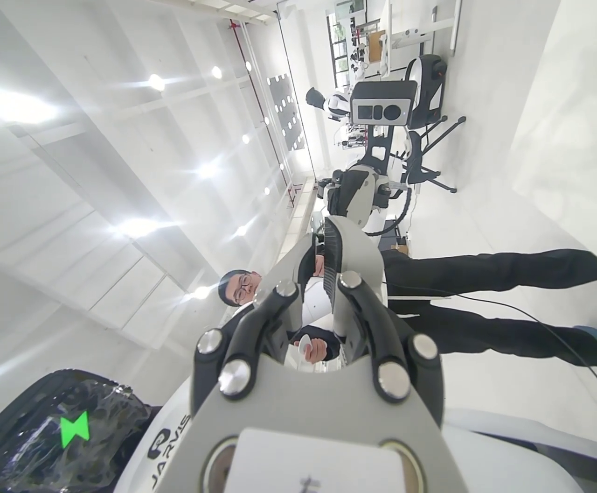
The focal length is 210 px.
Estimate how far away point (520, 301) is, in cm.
133.7
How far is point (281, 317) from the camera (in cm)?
7.7
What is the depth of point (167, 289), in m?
3.253
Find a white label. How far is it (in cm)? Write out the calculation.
Pixel: (270, 461)
Edges: (233, 460), (400, 460)
Size in the image = 400 − 233 = 167 px
Real size ≈ 3.6 cm
Depth = focal length × real size / size in the image = 210 × 3.6 / 167 = 4.5 cm
